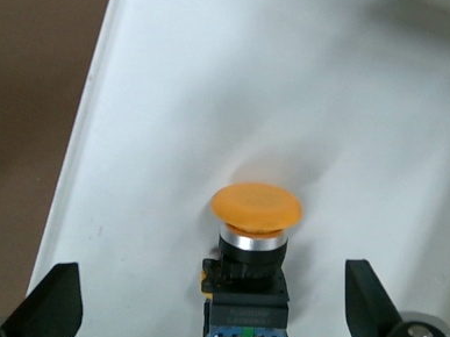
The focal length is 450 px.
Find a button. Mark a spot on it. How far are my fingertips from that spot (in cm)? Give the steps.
Where the fingertips would meet: pixel (212, 268), depth ≈ 16.4 cm
Button: pixel (255, 208), depth ≈ 17.9 cm
Forward = object depth − fingertip depth = 17.9 − 16.4 = 1.5 cm
Right of the fingertips ≈ 1.6 cm
Down from the fingertips ≈ -1.9 cm
Total distance = √(forward² + right² + down²) = √(1.5² + 1.6² + (-1.9)²) = 2.9 cm
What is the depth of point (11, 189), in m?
0.423
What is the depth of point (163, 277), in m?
0.211
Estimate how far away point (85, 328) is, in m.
0.213
